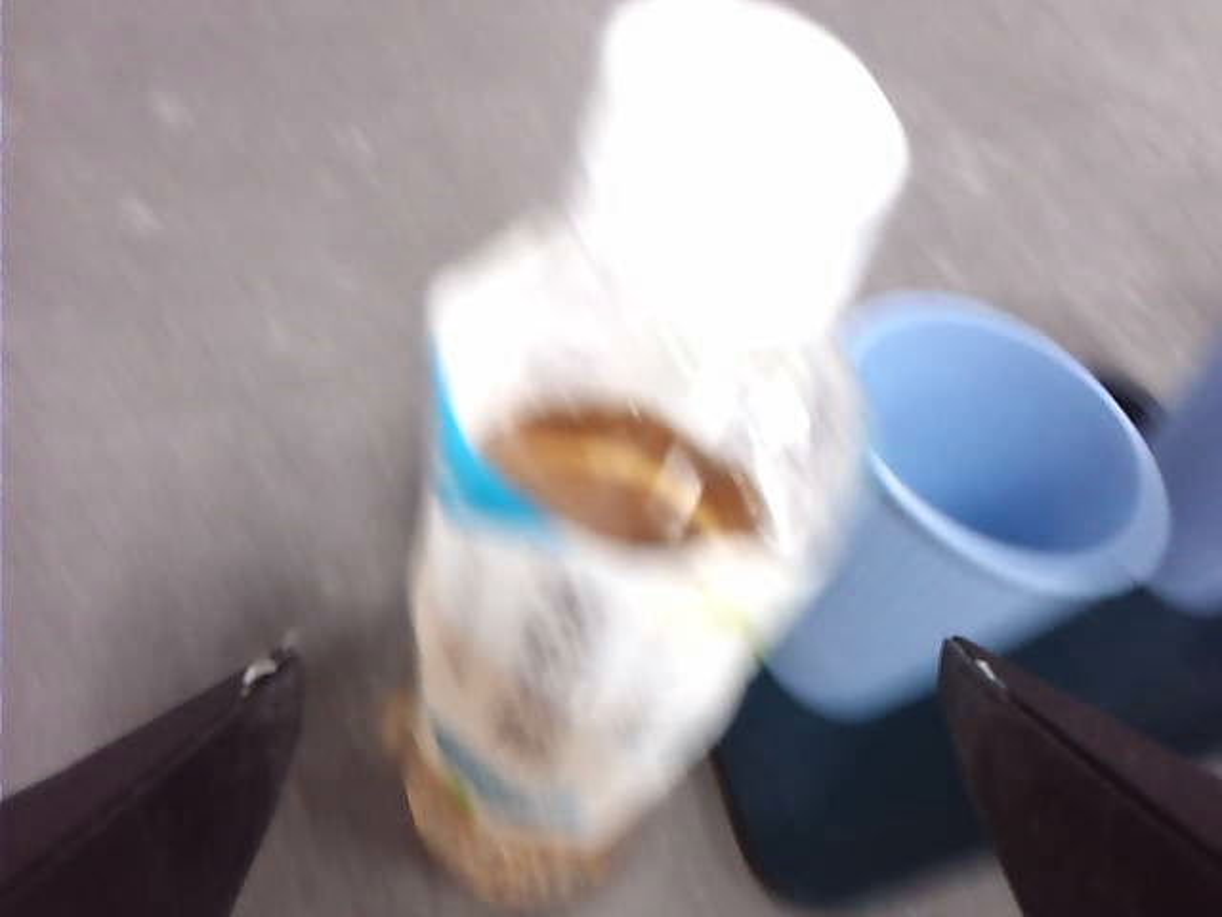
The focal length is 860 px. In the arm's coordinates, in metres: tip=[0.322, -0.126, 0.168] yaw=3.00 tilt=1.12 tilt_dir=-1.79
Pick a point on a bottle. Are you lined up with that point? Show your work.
Bottle: at (646, 411)
Spot straight below the gripper: (632, 668)
Gap right in the image ≈ -0.005 m
Gap up in the image ≈ 0.012 m
Image right, in the arm's axes = (cos(yaw), sin(yaw)) = (cos(3.00), sin(3.00)) = (-0.990, 0.141)
Image up, in the arm's axes = (-sin(yaw), cos(yaw)) = (-0.141, -0.990)
Move = gap right × image right + gap up × image up = -0.005 × (-0.990, 0.141) + 0.012 × (-0.141, -0.990) = (0.003, -0.013) m
Target = tip + move = (0.322, -0.126) + (0.003, -0.013) = (0.325, -0.139) m
Length of the move = √(0.003² + (-0.013)²) = 0.013 m
Lined up (within 0.02 m)? 0.013 < 0.02, so yes
